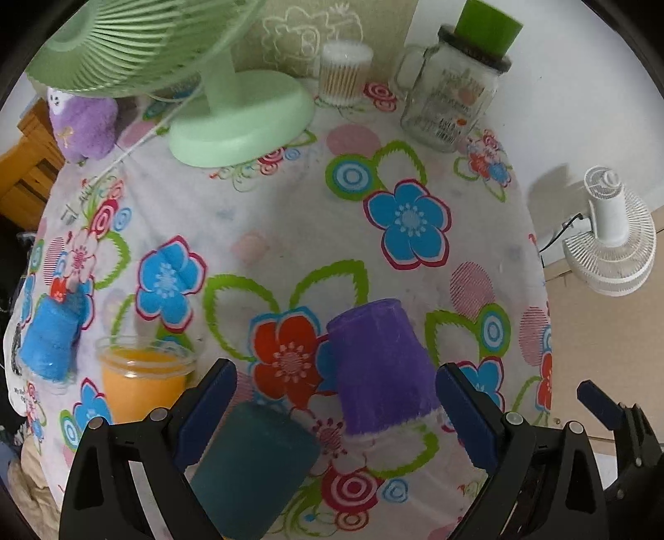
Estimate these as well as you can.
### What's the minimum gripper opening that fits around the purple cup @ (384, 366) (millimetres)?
Around 58mm across.

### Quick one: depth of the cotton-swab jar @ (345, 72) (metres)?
About 0.201m.

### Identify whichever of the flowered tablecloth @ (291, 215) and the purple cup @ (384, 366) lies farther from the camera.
Looks like the flowered tablecloth.

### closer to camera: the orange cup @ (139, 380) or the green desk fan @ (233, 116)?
I'd say the orange cup.

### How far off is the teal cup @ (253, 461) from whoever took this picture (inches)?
About 4.6in.

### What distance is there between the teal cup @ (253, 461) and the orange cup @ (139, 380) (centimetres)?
The distance is about 8.2cm.

